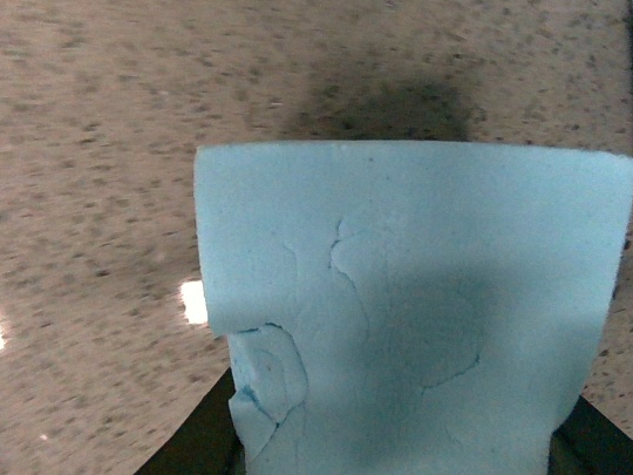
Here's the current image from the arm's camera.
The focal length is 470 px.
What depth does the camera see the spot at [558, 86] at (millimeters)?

120 millimeters, roughly.

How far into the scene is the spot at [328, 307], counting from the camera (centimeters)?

I'd estimate 6.5 centimeters.

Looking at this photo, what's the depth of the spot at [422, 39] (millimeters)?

The camera is 118 millimeters from the spot at [422, 39].

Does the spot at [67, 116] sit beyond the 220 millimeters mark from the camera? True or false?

False.

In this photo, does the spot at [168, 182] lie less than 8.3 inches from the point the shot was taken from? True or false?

True.

